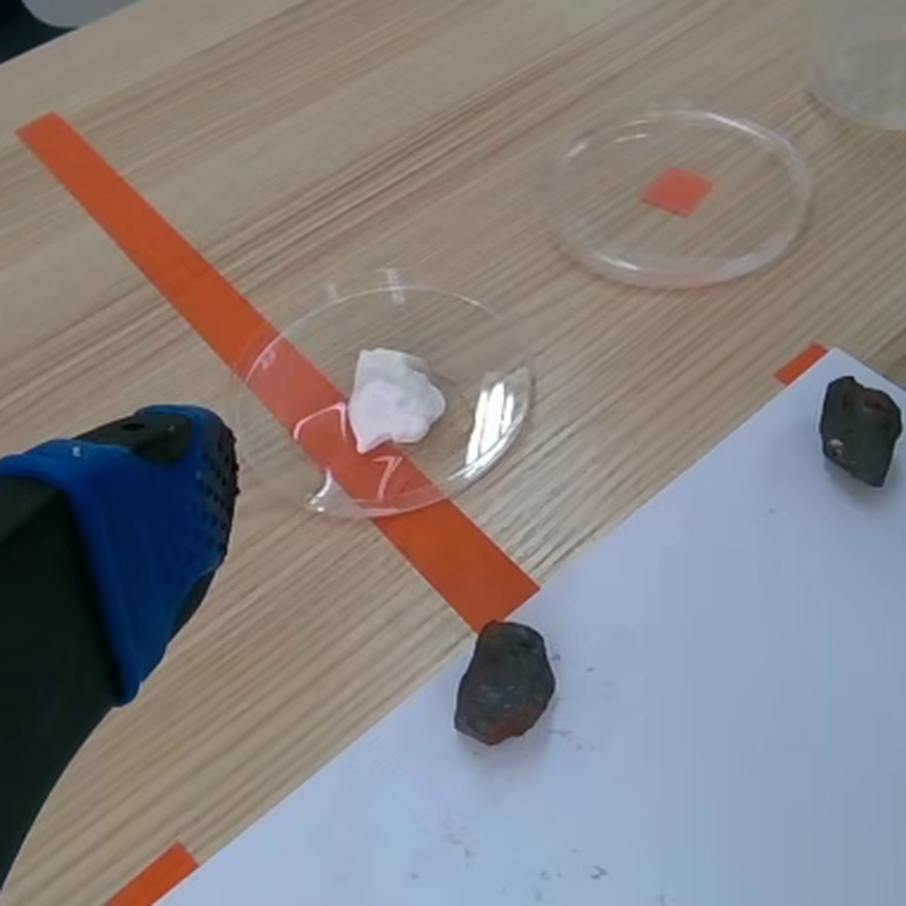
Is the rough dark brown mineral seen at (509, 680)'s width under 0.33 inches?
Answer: No.
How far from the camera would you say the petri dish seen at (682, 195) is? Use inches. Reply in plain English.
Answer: 12.7 inches.
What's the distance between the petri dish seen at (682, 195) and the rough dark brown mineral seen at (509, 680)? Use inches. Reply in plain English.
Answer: Close to 7.7 inches.
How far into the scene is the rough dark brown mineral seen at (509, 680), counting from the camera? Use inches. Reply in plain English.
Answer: That's 7.9 inches.
